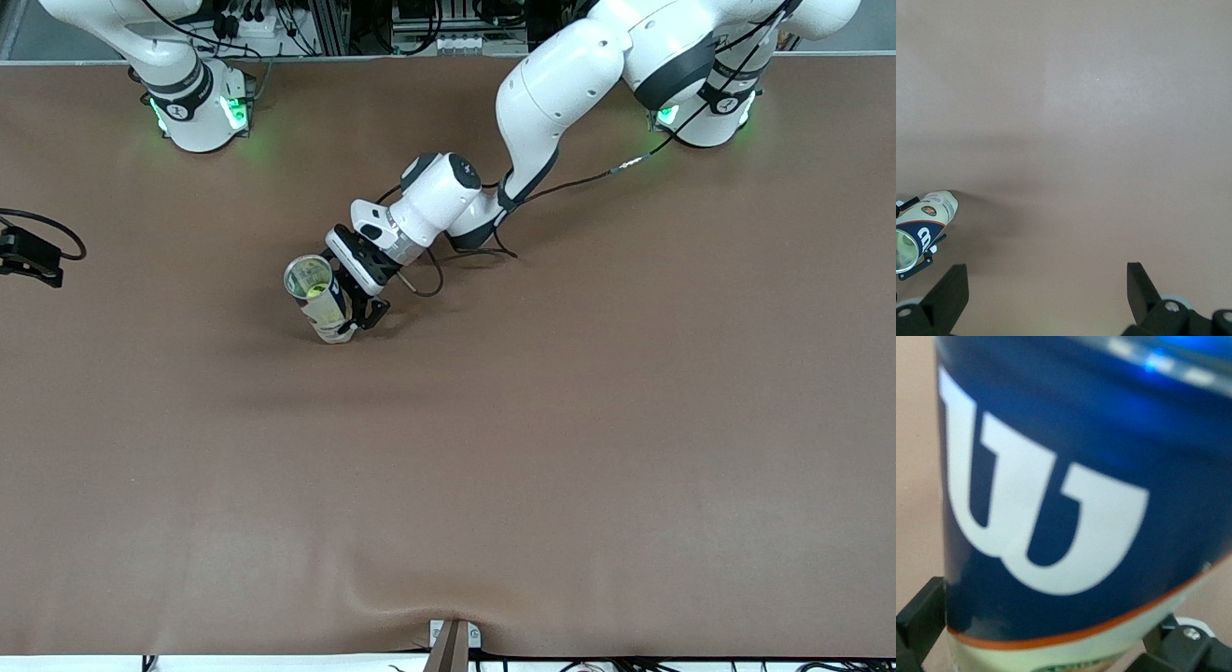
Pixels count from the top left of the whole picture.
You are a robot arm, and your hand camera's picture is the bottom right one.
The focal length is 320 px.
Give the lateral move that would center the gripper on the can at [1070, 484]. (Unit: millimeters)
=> right by 12
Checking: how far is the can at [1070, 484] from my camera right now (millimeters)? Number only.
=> 87
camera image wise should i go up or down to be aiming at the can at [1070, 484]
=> up
